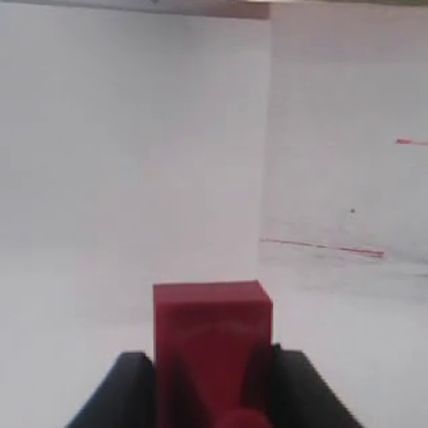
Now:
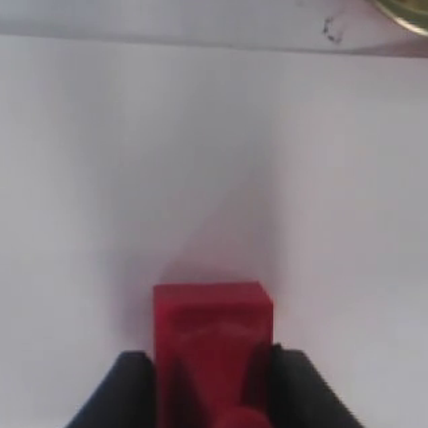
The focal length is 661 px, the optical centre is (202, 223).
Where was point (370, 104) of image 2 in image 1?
[186, 54]
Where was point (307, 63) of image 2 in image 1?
[130, 19]
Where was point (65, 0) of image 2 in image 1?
out of view
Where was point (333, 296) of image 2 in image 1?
[163, 216]
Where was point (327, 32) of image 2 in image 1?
out of view
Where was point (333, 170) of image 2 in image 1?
[157, 110]
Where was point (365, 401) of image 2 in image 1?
hidden
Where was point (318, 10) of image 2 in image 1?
out of view
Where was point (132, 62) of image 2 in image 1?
out of view
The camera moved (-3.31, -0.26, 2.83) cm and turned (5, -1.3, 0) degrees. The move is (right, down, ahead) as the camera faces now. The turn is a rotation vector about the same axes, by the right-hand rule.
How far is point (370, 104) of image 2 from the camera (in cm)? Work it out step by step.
Same point in image 1: (186, 54)
Lens distortion: small
With the camera's turn undone = (186, 54) rotated by (-5, 1.3, 0) degrees = (201, 114)
Shift in x = 201 - 370 = -169 px
Pixels from centre = 201 - 202 = -1 px
Depth = (focal length * move right - pixels from centre * move ahead) / shift = (661 * (-3.31) - (-1) * 2.83) / (-169) = (-2187.91 - (-2.83)) / (-169) = -2185.08 / (-169) = 12.9 cm
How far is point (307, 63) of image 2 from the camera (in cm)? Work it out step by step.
Same point in image 1: (130, 19)
Lens distortion: small
With the camera's turn undone = (130, 19) rotated by (-5, 1.3, 0) degrees = (147, 81)
Shift in x = 147 - 307 = -160 px
Pixels from centre = 147 - 202 = -55 px
Depth = (focal length * move right - pixels from centre * move ahead) / shift = (661 * (-3.31) - (-55) * 2.83) / (-160) = (-2187.91 - (-155.65)) / (-160) = -2032.26 / (-160) = 12.7 cm
